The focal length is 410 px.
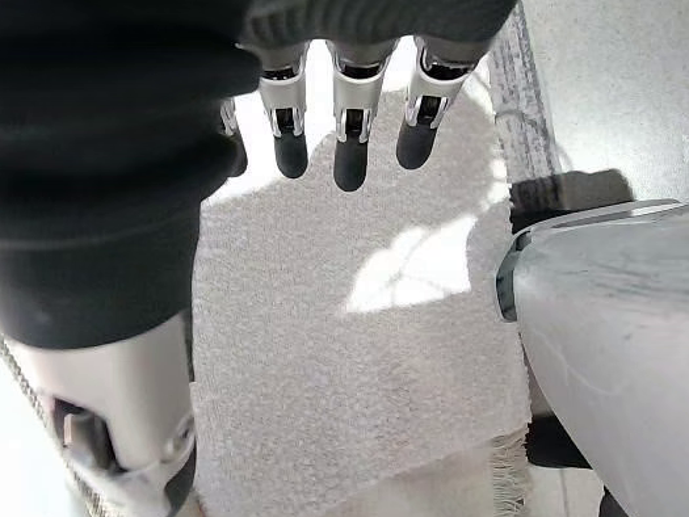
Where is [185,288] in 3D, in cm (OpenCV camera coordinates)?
(-3.8, 0.7, 9.6)

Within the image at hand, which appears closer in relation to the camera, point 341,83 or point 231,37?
point 231,37

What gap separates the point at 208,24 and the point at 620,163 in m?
0.597

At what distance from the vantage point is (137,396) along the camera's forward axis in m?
0.096

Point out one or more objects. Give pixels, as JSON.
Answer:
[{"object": "pale textured mat", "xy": [340, 379]}]

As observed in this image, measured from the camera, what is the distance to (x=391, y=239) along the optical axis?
504mm

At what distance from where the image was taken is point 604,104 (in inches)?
21.20

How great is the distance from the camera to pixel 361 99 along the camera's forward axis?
0.539 feet

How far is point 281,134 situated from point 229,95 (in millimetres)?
104

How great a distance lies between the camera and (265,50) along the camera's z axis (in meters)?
0.120

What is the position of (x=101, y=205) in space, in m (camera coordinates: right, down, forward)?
(-0.043, -0.009, 0.069)

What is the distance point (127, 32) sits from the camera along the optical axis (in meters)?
0.061

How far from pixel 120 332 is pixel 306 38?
82mm

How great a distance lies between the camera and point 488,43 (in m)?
0.117

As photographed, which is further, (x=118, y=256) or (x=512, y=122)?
(x=512, y=122)

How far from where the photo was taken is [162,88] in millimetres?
67

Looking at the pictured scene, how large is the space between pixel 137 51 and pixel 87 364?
0.219 ft

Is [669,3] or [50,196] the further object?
[669,3]
